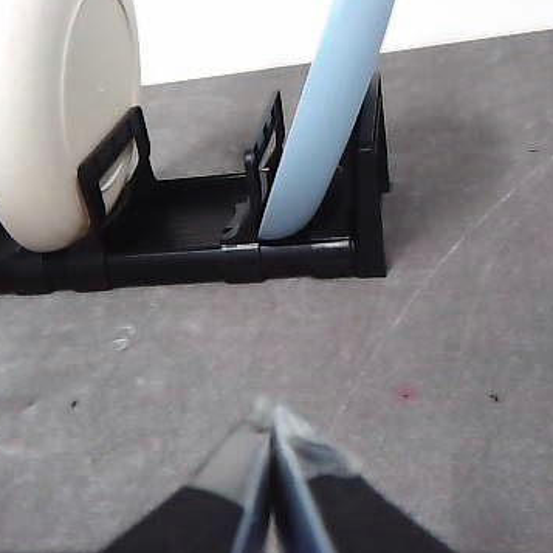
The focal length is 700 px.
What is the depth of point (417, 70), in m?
0.67
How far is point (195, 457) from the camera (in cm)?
30.1
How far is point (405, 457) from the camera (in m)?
0.28
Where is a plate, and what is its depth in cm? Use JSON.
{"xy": [346, 61], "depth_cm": 30.9}
